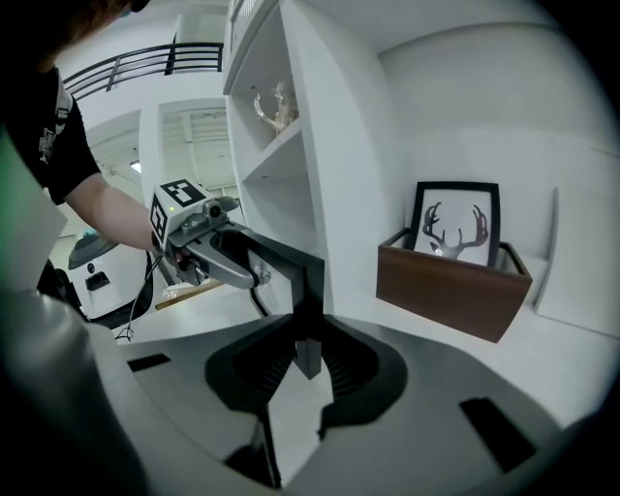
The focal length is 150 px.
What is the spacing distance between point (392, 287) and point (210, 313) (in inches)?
13.14

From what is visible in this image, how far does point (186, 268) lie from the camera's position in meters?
0.178

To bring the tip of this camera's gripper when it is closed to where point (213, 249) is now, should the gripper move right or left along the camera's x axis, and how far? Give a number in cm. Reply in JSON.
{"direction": "left", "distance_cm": 11.7}

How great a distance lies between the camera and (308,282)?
0.096m

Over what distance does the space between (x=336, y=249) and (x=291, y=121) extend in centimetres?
16.1

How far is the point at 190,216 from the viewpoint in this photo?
0.169 meters

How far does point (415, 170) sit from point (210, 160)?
13.014ft

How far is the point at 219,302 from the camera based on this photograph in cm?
27.5

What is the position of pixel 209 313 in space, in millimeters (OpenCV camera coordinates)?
(-201, 138, 242)

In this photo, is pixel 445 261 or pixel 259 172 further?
pixel 259 172

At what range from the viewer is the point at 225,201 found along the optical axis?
0.851 m

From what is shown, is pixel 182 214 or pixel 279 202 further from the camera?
pixel 279 202

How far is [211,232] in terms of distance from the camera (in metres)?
0.188

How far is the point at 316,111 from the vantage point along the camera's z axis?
10.7cm

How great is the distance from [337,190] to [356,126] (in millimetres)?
88

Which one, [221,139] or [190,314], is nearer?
[190,314]

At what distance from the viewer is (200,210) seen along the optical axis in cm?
18.3

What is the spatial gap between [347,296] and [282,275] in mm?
105

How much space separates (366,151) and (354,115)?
0.151 feet

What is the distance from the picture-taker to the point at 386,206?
0.205 meters

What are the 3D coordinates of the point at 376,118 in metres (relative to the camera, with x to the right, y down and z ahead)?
(0.095, -0.182, 0.161)

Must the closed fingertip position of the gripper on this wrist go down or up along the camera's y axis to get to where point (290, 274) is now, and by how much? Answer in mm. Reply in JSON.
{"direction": "up", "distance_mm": 31}

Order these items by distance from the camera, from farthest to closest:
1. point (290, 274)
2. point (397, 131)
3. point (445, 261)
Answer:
point (397, 131), point (445, 261), point (290, 274)

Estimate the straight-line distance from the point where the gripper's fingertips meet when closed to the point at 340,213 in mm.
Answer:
101

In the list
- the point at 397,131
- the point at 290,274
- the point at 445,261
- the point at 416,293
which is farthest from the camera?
the point at 397,131

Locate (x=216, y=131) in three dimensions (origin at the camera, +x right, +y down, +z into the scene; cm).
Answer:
(-171.5, -207.0, 199.3)

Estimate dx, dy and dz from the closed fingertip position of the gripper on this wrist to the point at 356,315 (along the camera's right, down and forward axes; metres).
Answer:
(0.075, 0.053, 0.094)
